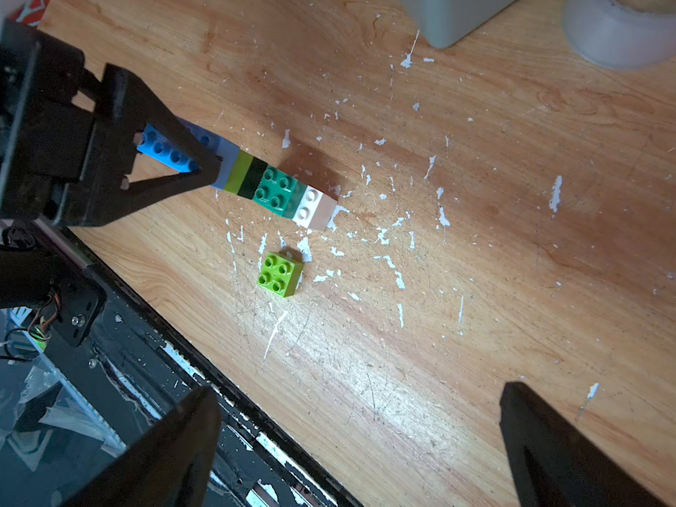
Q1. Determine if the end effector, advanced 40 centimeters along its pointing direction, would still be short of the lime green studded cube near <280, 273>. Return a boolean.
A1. false

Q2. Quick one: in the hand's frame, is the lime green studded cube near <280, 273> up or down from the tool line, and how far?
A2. down by 7.8 centimeters

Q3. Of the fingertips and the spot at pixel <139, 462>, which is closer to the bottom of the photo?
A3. the spot at pixel <139, 462>

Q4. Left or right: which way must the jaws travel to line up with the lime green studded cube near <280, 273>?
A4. left

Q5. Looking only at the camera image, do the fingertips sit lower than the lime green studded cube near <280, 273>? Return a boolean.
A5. true

